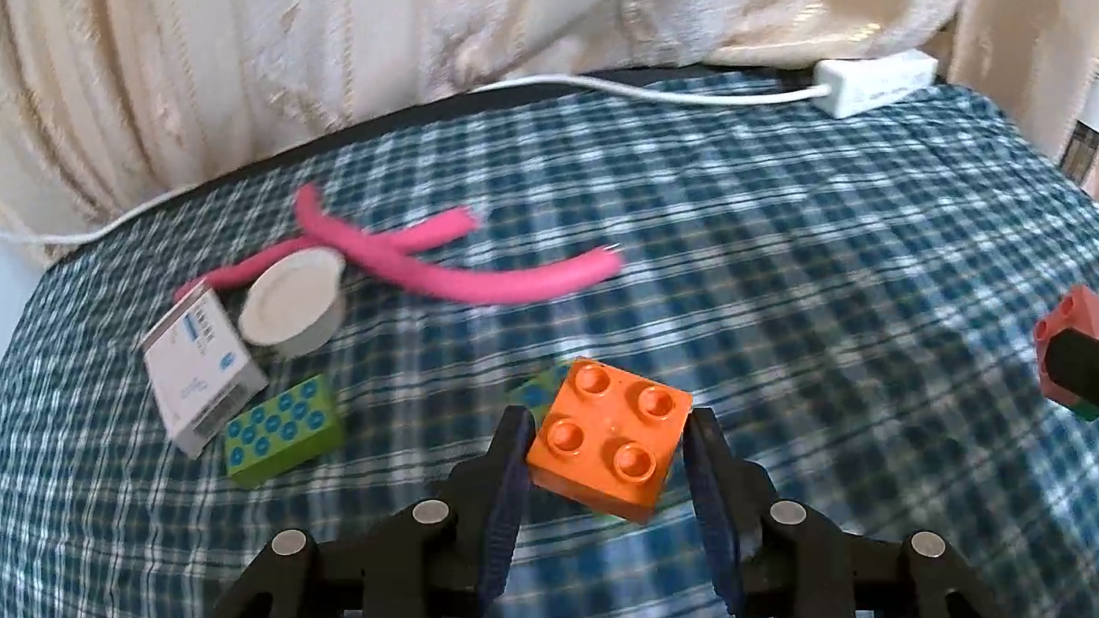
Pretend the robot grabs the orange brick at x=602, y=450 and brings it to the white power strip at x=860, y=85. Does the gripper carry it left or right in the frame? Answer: Right.
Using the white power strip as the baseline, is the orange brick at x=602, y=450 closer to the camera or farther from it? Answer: Closer.
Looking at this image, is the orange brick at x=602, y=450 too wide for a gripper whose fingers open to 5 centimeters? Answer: No.
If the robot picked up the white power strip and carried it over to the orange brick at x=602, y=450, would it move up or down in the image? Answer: Down.
